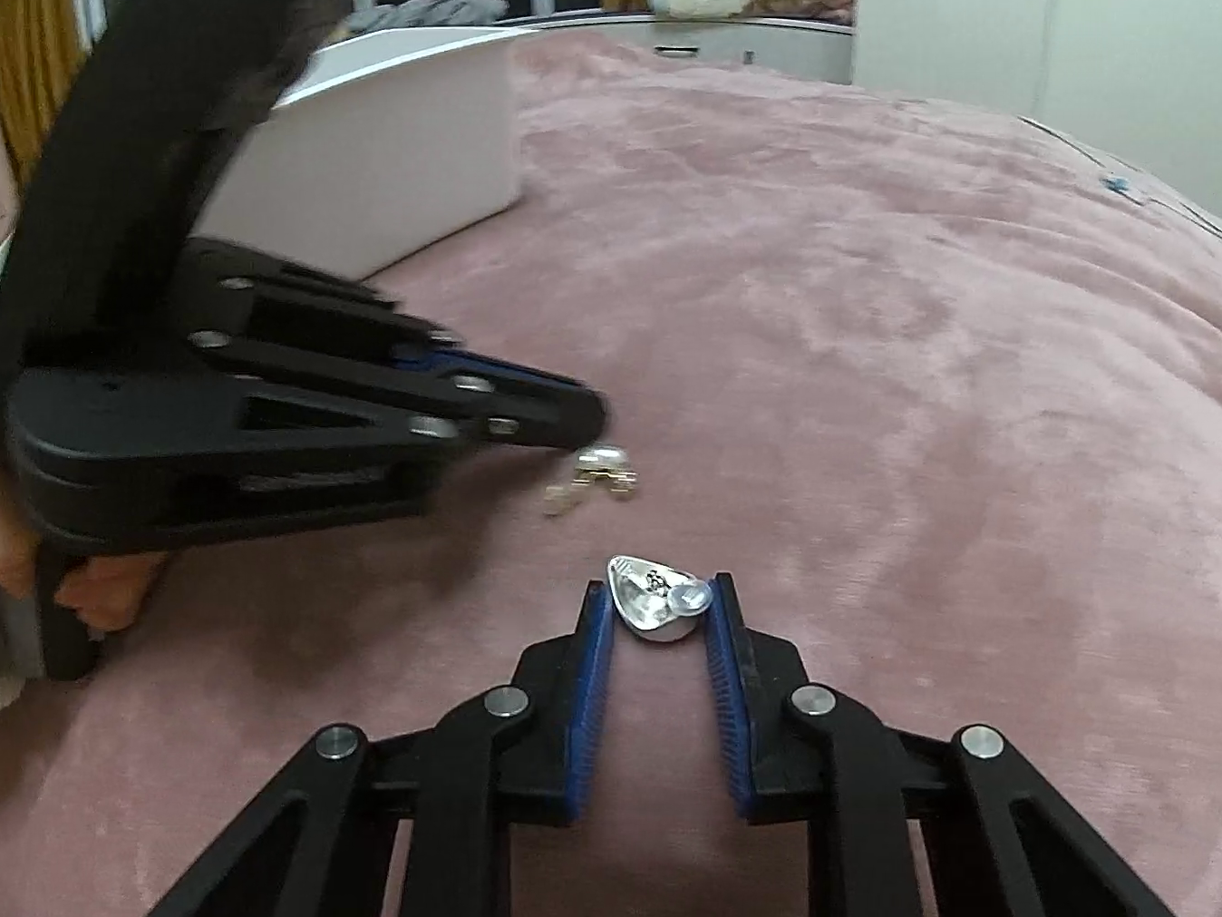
how far away is the pearl earring @ (595, 475) from the silver teardrop earring @ (658, 609)
In inches, please. Answer: approx. 1.8 inches
How wide is the silver teardrop earring @ (658, 609) where the fingers would close on it (inches)? Answer: approx. 0.8 inches
Estimate the distance between the camera and the pearl earring @ (595, 475). In inches, please. Answer: approx. 6.0 inches
